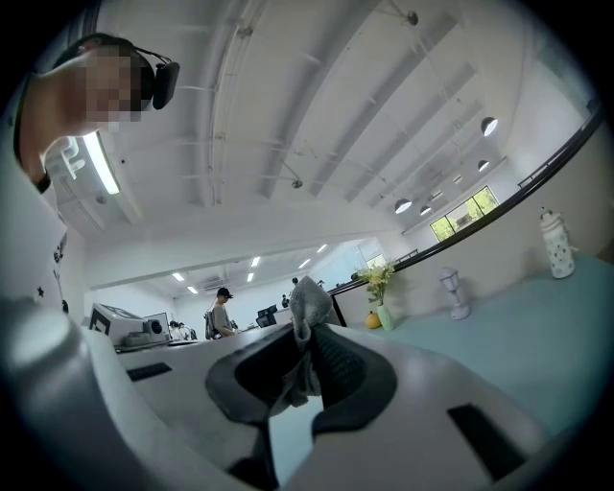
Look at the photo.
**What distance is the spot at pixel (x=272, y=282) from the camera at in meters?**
5.31 meters

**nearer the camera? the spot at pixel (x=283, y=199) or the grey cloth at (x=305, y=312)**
The grey cloth at (x=305, y=312)

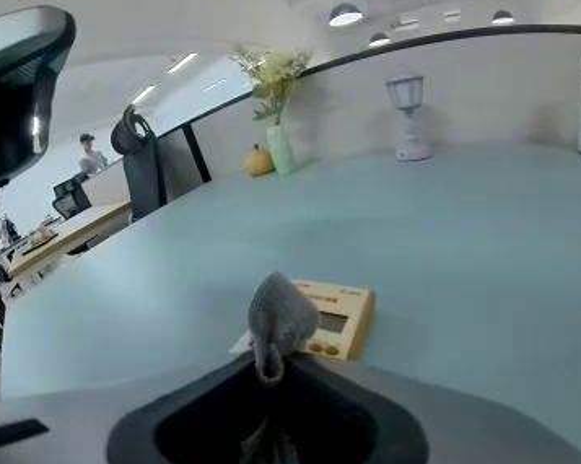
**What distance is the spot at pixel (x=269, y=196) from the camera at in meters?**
0.49 meters

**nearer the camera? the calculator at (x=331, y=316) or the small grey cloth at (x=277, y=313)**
The small grey cloth

